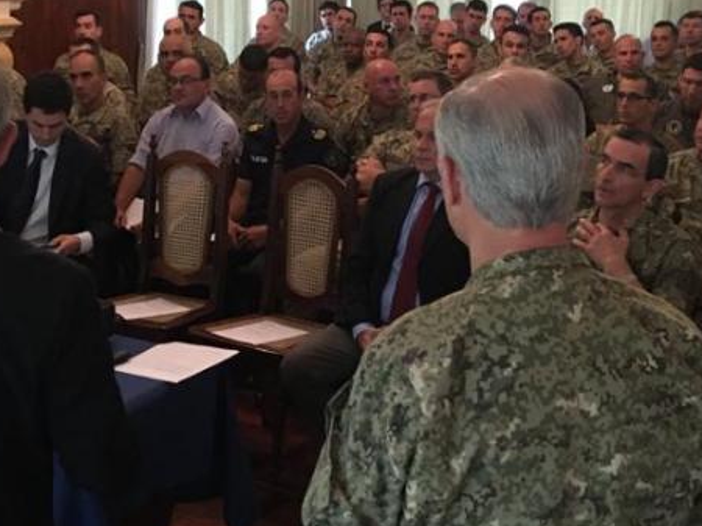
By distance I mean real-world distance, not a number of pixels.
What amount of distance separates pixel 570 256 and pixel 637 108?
3755mm

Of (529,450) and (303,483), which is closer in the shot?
(529,450)

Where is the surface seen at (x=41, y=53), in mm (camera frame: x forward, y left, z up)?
(7778, 2247, 1516)

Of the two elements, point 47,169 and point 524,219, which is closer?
point 524,219

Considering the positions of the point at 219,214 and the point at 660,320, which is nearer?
the point at 660,320

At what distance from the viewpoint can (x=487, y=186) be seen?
1.16 meters

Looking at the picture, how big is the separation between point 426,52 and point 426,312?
7228 mm

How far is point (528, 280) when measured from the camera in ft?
3.79

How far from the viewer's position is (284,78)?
4.47 m

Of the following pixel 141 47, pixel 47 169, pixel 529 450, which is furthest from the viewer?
pixel 141 47

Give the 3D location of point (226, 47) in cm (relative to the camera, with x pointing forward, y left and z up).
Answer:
(961, 111, 193)

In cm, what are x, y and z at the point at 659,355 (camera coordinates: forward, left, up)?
(118, -33, -10)

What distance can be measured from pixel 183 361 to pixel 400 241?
3.04 feet

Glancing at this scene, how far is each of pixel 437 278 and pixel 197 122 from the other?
2019 millimetres

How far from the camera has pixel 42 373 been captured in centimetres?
147

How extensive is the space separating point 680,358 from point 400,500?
1.12ft

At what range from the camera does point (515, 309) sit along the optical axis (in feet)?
3.76

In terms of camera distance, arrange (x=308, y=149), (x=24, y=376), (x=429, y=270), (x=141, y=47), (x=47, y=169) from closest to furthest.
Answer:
(x=24, y=376), (x=429, y=270), (x=47, y=169), (x=308, y=149), (x=141, y=47)

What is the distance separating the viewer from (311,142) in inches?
179

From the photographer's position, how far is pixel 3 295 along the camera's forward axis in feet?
4.65

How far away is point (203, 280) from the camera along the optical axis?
4.07 metres

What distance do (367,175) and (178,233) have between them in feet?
2.58

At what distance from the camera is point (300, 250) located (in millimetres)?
3903
